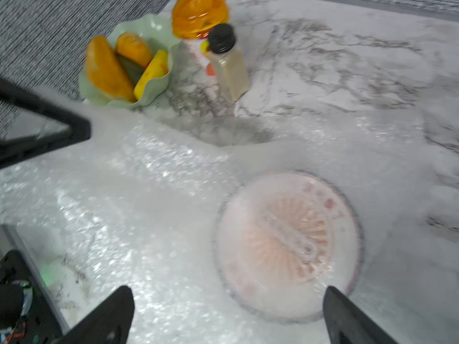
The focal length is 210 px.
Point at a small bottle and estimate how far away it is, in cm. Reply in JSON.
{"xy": [226, 59], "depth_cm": 32.2}
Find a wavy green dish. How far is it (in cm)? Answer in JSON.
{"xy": [151, 26], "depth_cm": 46.6}
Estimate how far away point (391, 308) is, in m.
0.231
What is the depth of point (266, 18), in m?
0.462
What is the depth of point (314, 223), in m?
0.284
